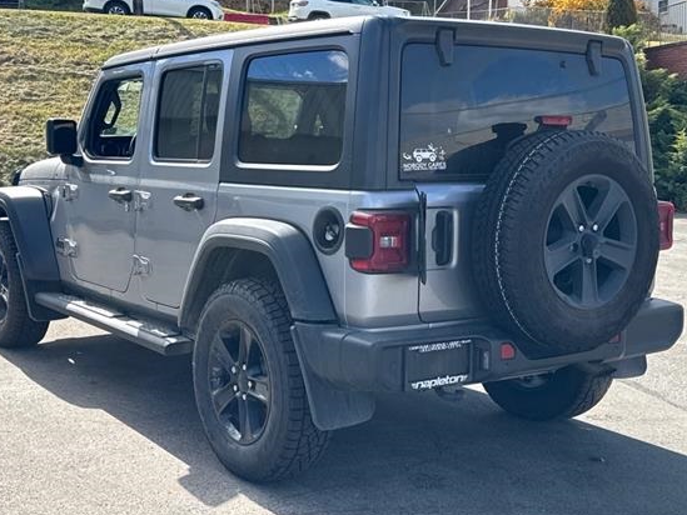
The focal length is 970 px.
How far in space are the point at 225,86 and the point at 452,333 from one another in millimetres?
1789

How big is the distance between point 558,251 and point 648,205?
1.73 feet

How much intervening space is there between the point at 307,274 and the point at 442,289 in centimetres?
58

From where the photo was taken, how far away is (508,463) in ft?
16.3

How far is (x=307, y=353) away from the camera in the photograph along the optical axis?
4.13 m

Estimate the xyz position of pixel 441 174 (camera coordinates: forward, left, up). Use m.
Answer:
(4.18, -0.42, 0.36)

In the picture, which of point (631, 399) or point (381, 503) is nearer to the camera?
point (381, 503)

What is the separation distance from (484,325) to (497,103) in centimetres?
100

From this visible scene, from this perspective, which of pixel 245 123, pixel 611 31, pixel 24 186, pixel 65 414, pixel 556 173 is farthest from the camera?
pixel 611 31

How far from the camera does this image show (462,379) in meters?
4.06

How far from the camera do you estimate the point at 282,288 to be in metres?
4.29

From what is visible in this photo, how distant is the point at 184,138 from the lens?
17.2ft

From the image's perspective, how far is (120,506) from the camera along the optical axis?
14.2ft

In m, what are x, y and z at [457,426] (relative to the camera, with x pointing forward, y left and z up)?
(5.54, -0.65, -0.96)

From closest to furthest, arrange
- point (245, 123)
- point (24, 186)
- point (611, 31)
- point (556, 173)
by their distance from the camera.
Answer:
point (556, 173) < point (245, 123) < point (24, 186) < point (611, 31)

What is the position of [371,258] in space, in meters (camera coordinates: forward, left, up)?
(3.94, -0.11, 0.00)

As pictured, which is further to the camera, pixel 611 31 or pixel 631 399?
pixel 611 31

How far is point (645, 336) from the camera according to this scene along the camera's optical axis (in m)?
4.64

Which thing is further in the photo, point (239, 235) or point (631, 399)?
point (631, 399)

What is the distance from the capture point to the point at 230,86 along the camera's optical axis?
192 inches

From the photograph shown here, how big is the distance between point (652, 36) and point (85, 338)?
21.8 meters

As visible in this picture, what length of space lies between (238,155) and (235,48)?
57cm

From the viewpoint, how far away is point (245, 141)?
476 cm
